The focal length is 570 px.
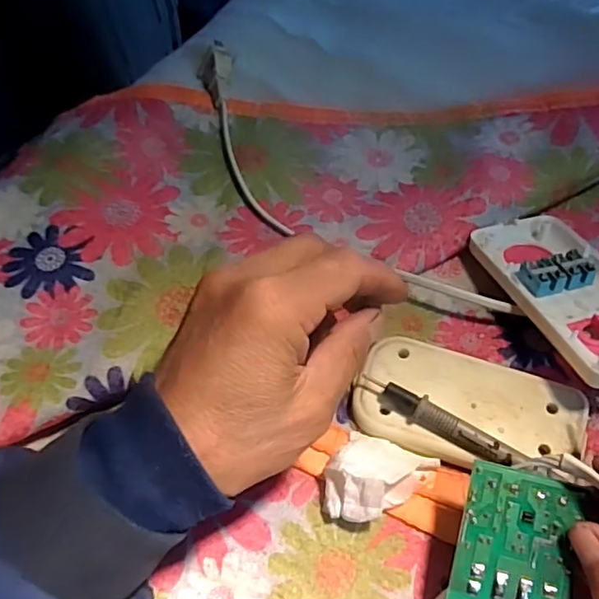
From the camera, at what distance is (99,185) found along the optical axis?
0.370m

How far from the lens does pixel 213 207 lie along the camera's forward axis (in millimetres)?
371

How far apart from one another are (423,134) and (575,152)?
98 millimetres

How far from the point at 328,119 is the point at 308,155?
39 mm

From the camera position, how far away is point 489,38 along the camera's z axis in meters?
0.469

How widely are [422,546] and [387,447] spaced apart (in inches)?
1.95

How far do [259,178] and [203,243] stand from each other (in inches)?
2.40

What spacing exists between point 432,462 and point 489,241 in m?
0.139

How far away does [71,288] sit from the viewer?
0.330m

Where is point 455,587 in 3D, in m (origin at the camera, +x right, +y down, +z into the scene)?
(0.065, 0.121, 0.229)

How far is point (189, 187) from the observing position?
378mm

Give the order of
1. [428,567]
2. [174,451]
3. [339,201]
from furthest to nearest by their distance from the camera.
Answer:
[339,201]
[428,567]
[174,451]

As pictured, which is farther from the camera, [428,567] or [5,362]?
[5,362]

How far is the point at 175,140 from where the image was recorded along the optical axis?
0.396 m

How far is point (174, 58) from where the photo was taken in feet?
1.497

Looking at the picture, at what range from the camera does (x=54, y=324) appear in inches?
12.63

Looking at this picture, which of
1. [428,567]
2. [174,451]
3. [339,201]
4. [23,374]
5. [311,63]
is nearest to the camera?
[174,451]

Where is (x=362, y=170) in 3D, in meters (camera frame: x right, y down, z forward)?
(0.042, -0.083, 0.385)

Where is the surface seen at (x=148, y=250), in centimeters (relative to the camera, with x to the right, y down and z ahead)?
(-8.8, -2.7, 34.5)

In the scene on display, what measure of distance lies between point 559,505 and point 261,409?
132 millimetres

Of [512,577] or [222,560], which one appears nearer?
[512,577]

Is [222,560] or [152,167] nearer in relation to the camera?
[222,560]

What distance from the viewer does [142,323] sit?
0.314 meters
